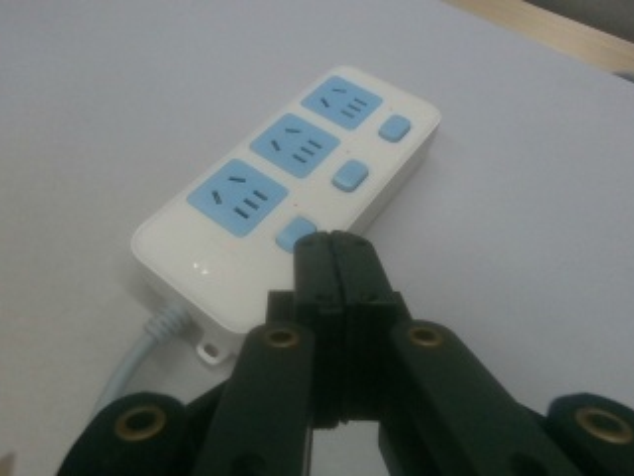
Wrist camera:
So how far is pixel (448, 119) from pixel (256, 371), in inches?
Best guess: 9.9 inches.
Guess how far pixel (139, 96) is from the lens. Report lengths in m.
It's 0.267 meters away.
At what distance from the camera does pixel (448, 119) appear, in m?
0.279 meters, roughly.
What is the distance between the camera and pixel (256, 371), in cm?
6.4 centimeters.
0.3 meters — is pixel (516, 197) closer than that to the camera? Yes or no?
yes
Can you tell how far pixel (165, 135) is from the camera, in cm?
It's 24.9 centimeters away.
